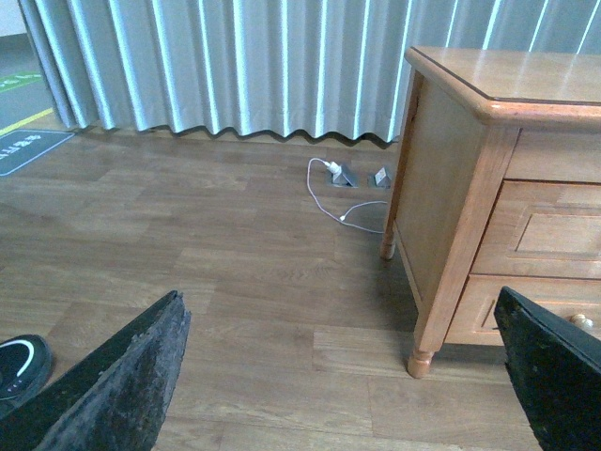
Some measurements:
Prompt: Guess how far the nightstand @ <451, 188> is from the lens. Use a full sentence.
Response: Along the camera's viewing axis, the nightstand @ <451, 188> is 52.2 cm out.

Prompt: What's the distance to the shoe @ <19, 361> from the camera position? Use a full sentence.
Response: The shoe @ <19, 361> lies at roughly 63.1 cm from the camera.

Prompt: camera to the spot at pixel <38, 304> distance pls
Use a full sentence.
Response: Measured from the camera, the spot at pixel <38, 304> is 84.7 cm away.

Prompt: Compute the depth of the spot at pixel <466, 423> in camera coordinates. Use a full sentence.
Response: From the lens, the spot at pixel <466, 423> is about 63.0 cm away.

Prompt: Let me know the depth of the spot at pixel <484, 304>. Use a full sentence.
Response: Relative to the camera, the spot at pixel <484, 304> sits at a depth of 56.8 cm.

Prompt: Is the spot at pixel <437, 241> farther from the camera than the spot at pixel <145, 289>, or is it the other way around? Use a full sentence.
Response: In terms of distance to the camera, between the spot at pixel <437, 241> and the spot at pixel <145, 289> the larger belongs to the spot at pixel <145, 289>.

